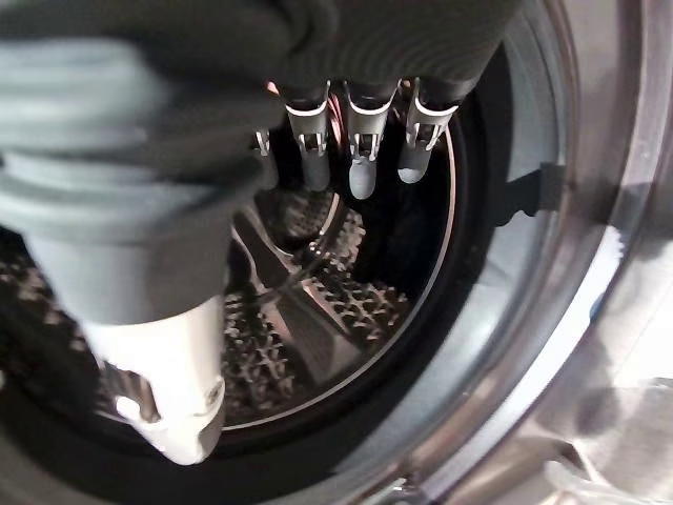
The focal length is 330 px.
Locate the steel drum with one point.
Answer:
(305, 305)

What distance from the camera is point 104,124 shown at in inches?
1.88

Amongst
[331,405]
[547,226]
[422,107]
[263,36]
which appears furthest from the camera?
[331,405]

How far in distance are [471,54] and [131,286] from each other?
82mm

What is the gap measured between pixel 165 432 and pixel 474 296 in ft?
0.780

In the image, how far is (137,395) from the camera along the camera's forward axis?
78 mm

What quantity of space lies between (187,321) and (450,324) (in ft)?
0.814

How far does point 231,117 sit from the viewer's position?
0.056 m

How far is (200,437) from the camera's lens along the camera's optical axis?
91 mm

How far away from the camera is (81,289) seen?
6.1 centimetres

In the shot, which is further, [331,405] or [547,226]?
[331,405]

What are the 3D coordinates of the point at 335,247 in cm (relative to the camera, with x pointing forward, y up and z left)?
(57.2, 3.7, -2.7)

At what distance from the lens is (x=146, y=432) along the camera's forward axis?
0.280 feet

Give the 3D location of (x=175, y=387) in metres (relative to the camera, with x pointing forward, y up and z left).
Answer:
(0.079, -0.028, 0.035)

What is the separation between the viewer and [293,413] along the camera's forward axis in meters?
0.360

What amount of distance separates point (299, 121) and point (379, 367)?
0.269 meters

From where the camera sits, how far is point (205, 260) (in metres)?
0.066

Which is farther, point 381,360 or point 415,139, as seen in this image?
point 381,360
